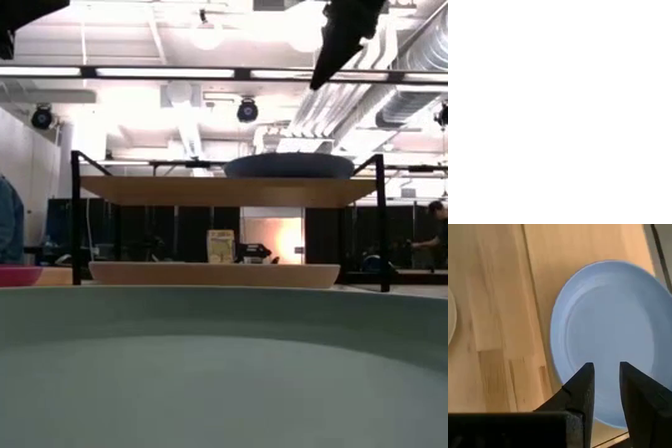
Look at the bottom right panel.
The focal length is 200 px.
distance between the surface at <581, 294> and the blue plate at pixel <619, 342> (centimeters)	7.3
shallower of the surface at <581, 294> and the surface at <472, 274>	surface at <581, 294>
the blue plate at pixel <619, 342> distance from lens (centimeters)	23.7
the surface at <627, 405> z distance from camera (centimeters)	8.7
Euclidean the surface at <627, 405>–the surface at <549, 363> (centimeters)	14.6
